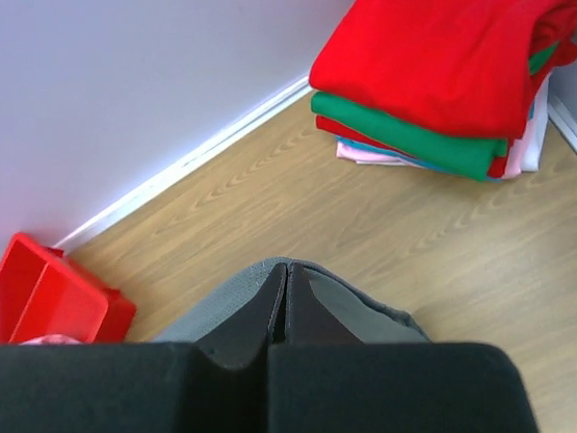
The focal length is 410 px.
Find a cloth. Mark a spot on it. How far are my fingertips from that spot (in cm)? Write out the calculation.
Where the fingertips would meet: pixel (287, 272), depth ~ 14.9 cm
Cloth: pixel (411, 47), depth ~ 43.6 cm
Ahead = object depth - fingertip depth = 43.6 - 14.9 = 28.7 cm
Right of the fingertips ~ 12.1 cm
Down from the fingertips ~ -20.4 cm
Total distance = sqrt(ahead**2 + right**2 + down**2) = sqrt(28.7**2 + 12.1**2 + (-20.4)**2) = 37.2 cm
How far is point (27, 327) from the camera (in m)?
0.781
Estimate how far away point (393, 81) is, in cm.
43.4
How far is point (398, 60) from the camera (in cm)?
43.7
